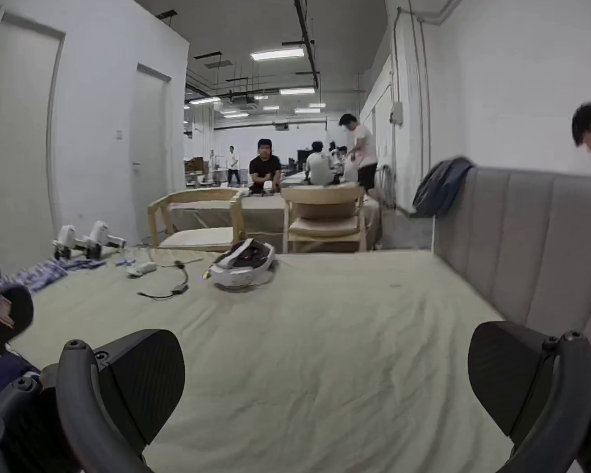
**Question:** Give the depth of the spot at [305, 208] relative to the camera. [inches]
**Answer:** Approx. 69.5 inches

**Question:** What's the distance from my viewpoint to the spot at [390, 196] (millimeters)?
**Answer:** Approx. 4614 millimeters

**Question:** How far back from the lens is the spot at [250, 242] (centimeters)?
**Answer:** Approx. 95.5 centimeters

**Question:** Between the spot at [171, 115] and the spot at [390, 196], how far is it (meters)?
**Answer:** Approx. 4.129 meters

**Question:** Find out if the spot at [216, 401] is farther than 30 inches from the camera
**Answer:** No

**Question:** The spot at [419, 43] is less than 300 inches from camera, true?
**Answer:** Yes

